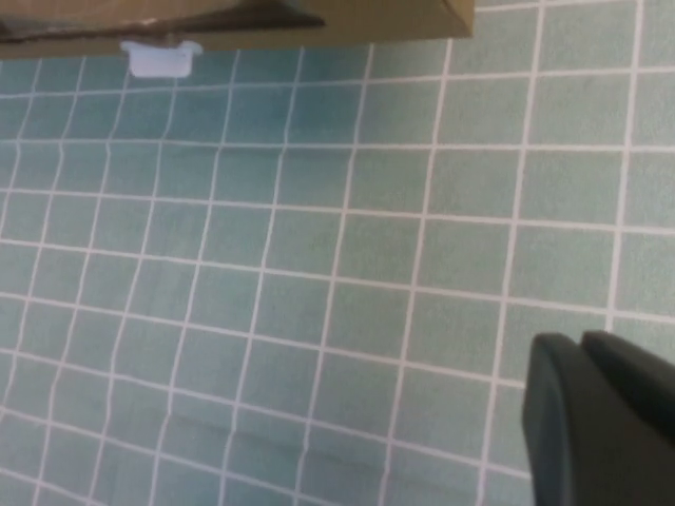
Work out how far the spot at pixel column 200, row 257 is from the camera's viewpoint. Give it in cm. Approximately 41.1 centimeters.
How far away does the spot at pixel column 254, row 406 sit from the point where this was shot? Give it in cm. Approximately 37.1 centimeters.
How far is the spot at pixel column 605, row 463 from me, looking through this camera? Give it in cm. Approximately 4.8 centimeters.
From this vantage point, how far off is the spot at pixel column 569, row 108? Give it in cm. Approximately 33.5 centimeters.
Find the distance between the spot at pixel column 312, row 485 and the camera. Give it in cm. Approximately 34.7 centimeters.
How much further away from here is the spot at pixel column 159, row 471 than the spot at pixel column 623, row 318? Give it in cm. Approximately 8.7 centimeters.
